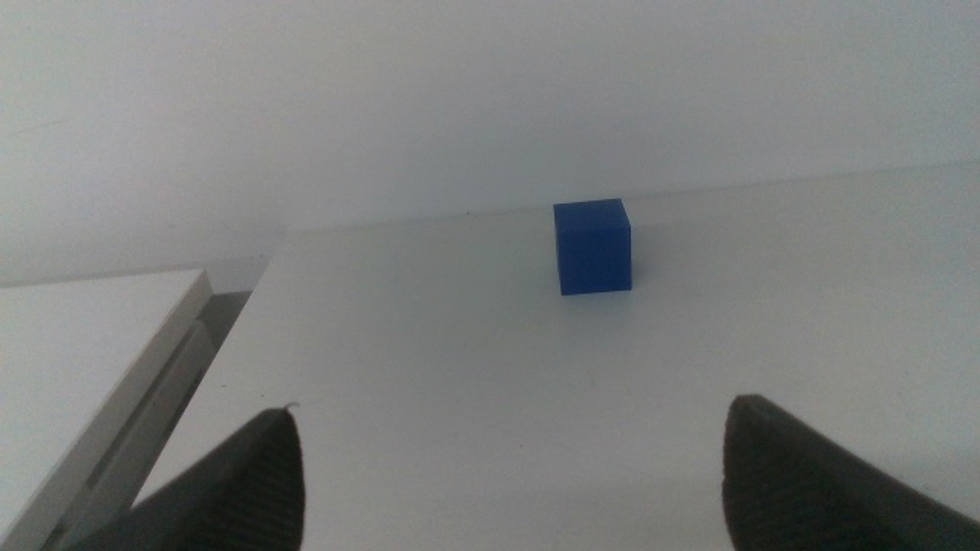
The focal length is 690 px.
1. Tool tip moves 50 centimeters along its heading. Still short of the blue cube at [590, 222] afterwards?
No.
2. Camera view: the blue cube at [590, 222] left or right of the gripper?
Right.
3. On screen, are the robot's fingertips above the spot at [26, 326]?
No.
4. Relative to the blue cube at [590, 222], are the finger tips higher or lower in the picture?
Lower.
